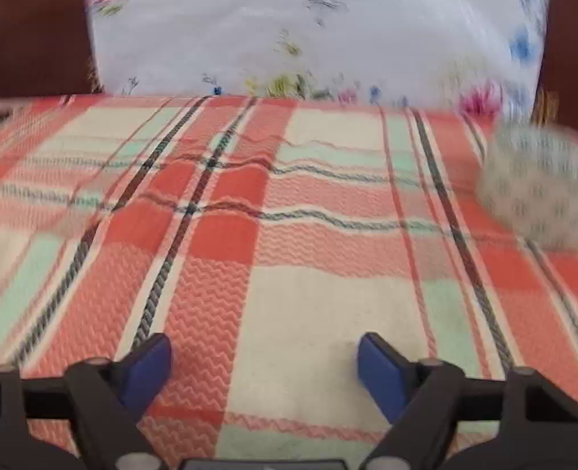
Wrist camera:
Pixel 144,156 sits 27 cm from the camera.
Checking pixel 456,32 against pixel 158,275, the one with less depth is pixel 158,275.
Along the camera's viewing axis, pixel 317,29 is 36 cm out.
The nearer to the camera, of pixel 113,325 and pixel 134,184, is pixel 113,325.
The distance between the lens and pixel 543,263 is 20 cm.
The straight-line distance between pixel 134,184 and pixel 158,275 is 8 cm.
